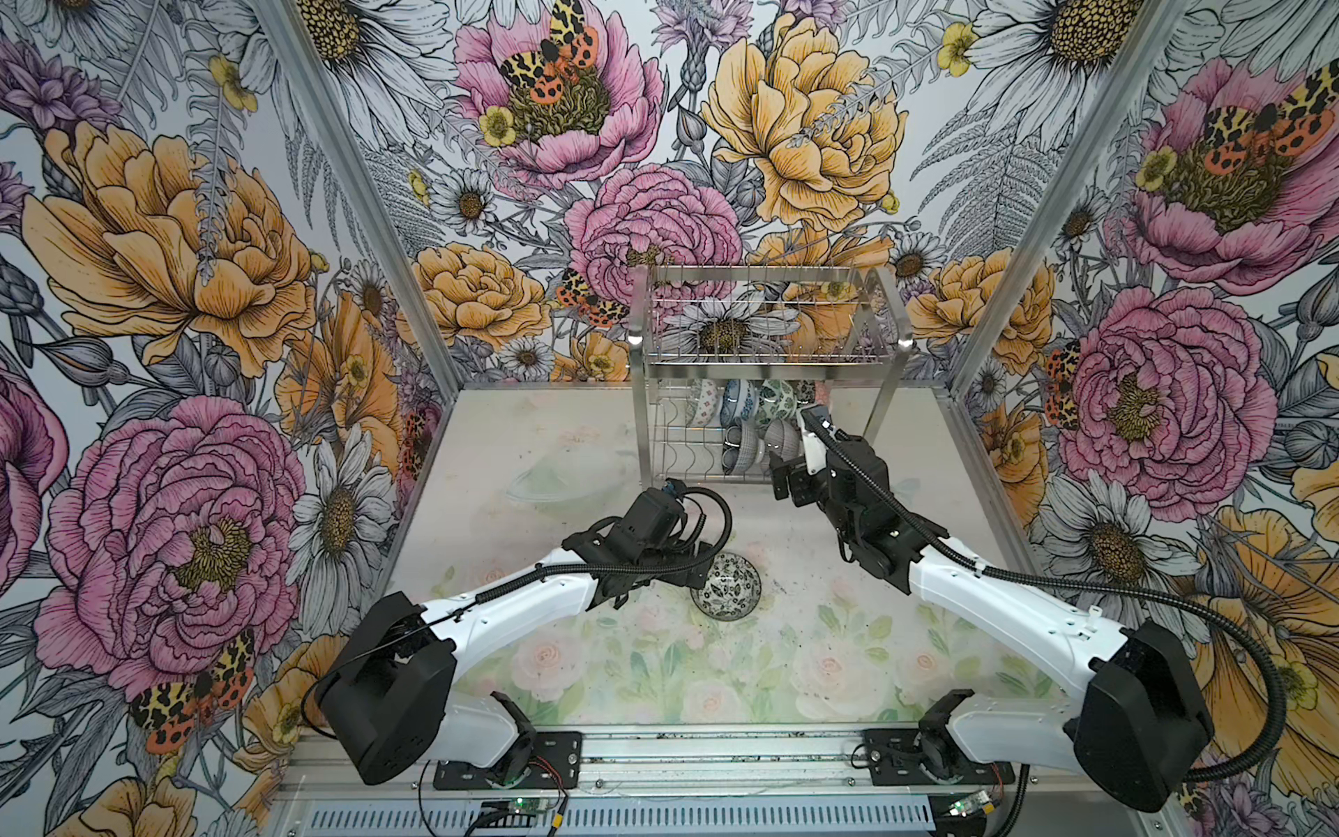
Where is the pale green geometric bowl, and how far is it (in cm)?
(704, 390), 103.9 cm
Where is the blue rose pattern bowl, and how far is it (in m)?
(731, 393), 1.140 m
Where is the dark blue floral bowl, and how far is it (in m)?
(731, 434), 1.061 m
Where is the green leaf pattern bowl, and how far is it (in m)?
(780, 400), 1.045 m
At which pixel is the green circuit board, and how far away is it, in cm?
(519, 805), 71.5 cm
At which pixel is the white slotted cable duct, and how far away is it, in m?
(316, 819), 0.710 m
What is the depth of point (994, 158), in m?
0.89
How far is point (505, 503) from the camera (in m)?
1.02
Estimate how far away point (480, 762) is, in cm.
61.2
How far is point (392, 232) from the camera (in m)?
0.96
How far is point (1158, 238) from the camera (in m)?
0.76
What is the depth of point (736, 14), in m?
0.74
